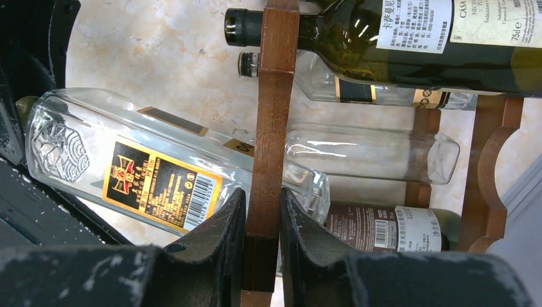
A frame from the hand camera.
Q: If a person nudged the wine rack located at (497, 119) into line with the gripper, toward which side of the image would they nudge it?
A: left
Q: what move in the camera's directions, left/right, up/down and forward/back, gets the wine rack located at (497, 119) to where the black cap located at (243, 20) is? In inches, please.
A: 8.2 inches left, 3.0 inches up and 0.4 inches back
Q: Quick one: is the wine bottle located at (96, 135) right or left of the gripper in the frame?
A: left
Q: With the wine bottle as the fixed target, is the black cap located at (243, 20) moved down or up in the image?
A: down
